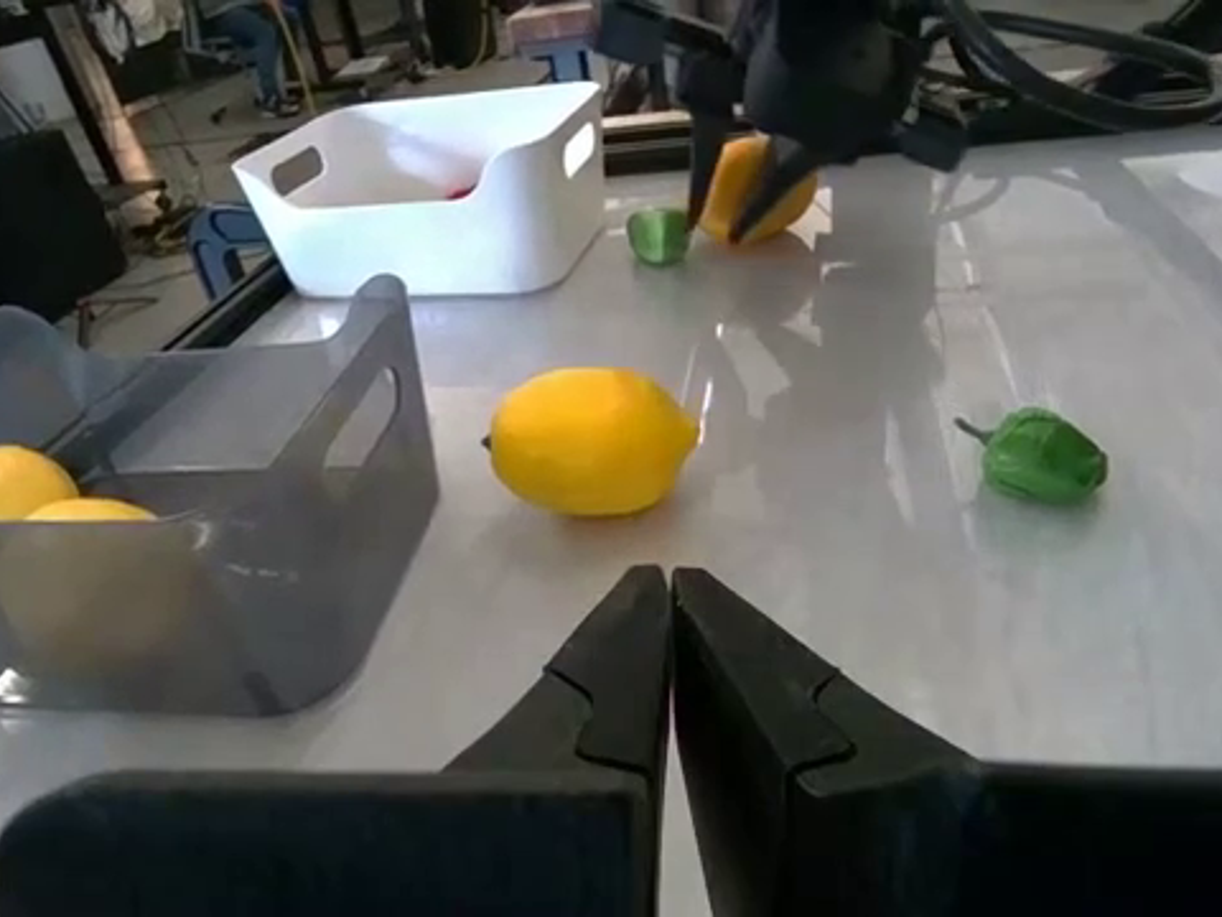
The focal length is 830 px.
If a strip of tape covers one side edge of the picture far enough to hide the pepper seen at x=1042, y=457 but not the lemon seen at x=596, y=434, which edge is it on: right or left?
right
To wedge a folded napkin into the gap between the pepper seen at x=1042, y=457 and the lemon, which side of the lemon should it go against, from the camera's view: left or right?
right
